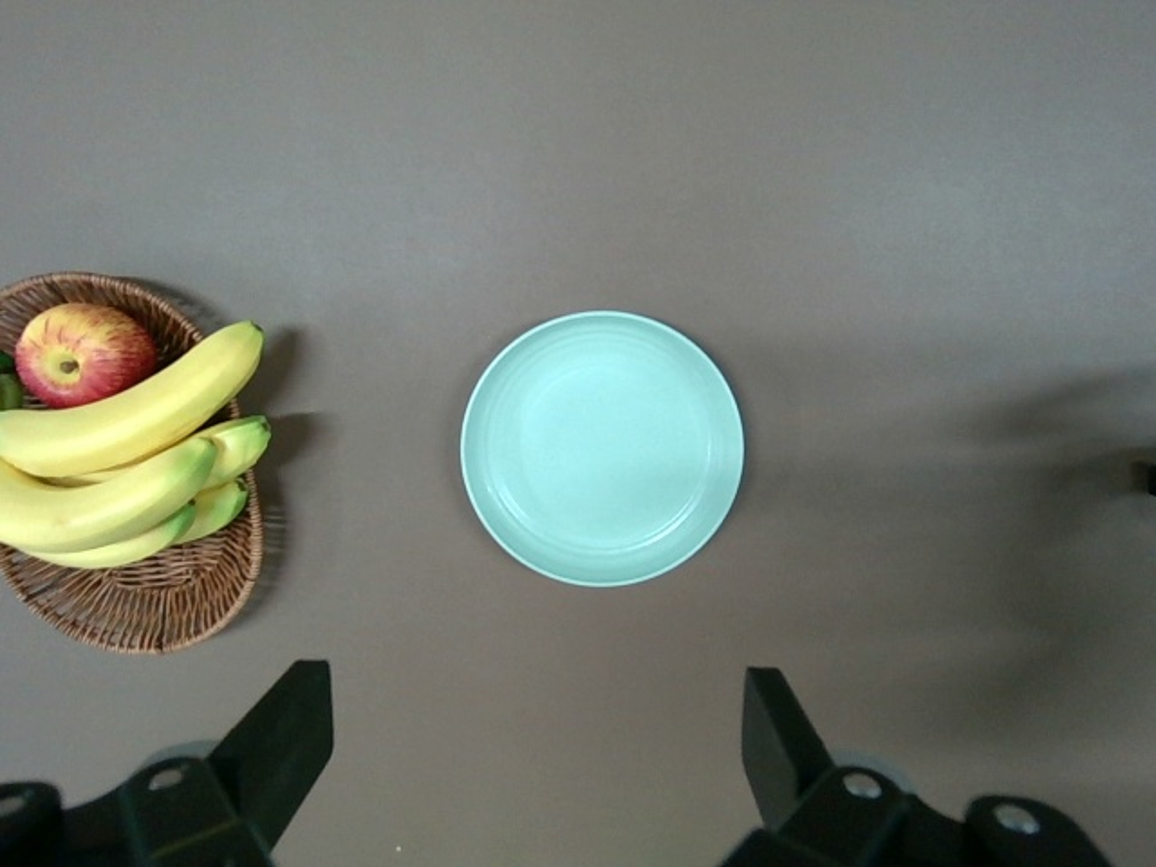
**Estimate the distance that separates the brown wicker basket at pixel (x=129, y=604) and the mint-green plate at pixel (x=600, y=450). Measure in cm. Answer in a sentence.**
The real-world distance between the brown wicker basket at pixel (x=129, y=604) and the mint-green plate at pixel (x=600, y=450) is approximately 38.3 centimeters.

